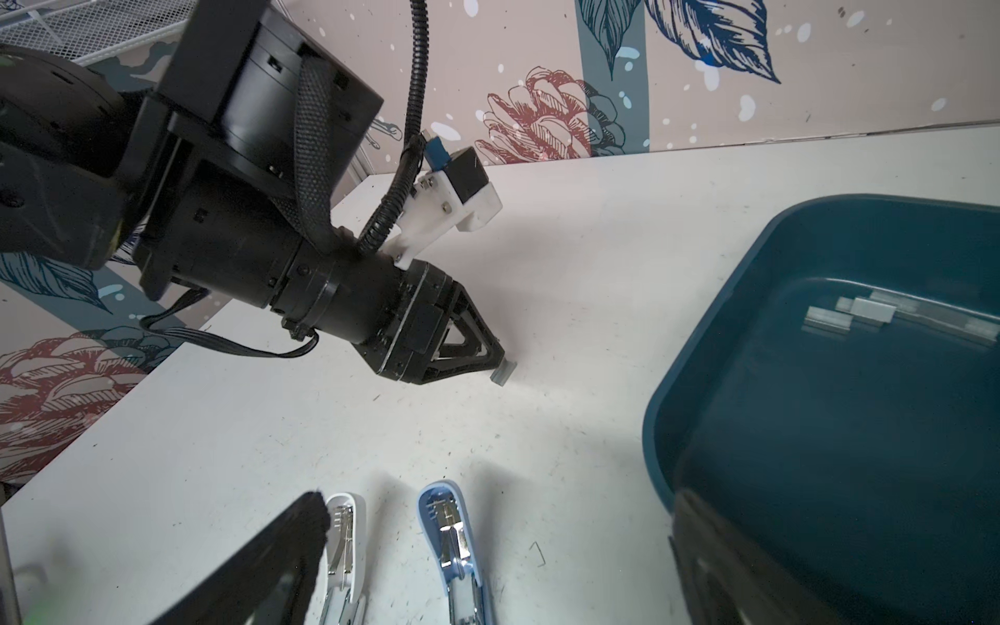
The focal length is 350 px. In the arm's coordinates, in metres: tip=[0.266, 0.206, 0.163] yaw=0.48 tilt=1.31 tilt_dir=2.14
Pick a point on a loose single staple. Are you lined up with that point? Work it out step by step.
Loose single staple: pixel (536, 552)
Where the gripper would land, going straight down: (584, 612)
Gap right in the image ≈ -0.024 m
Gap up in the image ≈ 0.028 m
Image right, in the arm's axes = (cos(yaw), sin(yaw)) = (cos(0.48), sin(0.48)) = (0.887, 0.462)
Image up, in the arm's axes = (-sin(yaw), cos(yaw)) = (-0.462, 0.887)
Move = gap right · image right + gap up · image up = -0.024 · (0.887, 0.462) + 0.028 · (-0.462, 0.887) = (-0.034, 0.014) m
Target = tip + move = (0.266, 0.206) + (-0.034, 0.014) = (0.232, 0.220) m
Length of the move = √((-0.034)² + 0.014²) = 0.037 m
Lined up (within 0.02 m)? 0.037 ≥ 0.02, so no
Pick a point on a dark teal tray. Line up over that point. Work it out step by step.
Dark teal tray: pixel (704, 379)
Where the gripper would land, going straight down: (584, 612)
Gap right in the image ≈ 0.100 m
Gap up in the image ≈ 0.098 m
Image right, in the arm's axes = (cos(yaw), sin(yaw)) = (cos(0.48), sin(0.48)) = (0.887, 0.462)
Image up, in the arm's axes = (-sin(yaw), cos(yaw)) = (-0.462, 0.887)
Move = gap right · image right + gap up · image up = 0.100 · (0.887, 0.462) + 0.098 · (-0.462, 0.887) = (0.043, 0.133) m
Target = tip + move = (0.266, 0.206) + (0.043, 0.133) = (0.309, 0.339) m
Length of the move = √(0.043² + 0.133²) = 0.140 m
Lined up to begin with (within 0.02 m)? 0.140 ≥ 0.02, so no
